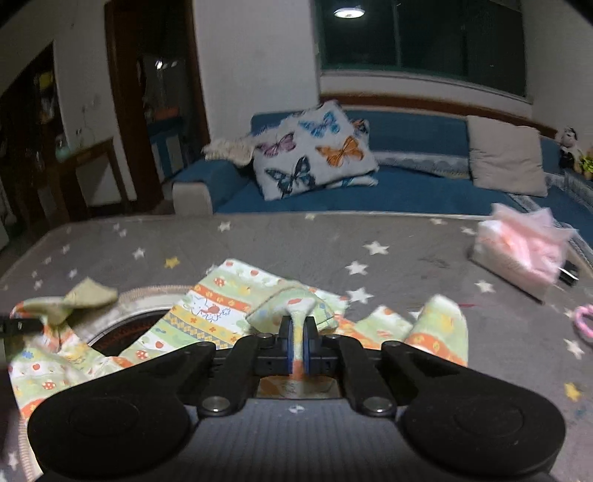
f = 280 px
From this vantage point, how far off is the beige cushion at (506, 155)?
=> 1.22 meters.
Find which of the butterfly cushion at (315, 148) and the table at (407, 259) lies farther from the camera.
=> The butterfly cushion.
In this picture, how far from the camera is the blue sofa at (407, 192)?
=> 1.26 meters.
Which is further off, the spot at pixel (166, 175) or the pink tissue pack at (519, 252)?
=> The spot at pixel (166, 175).
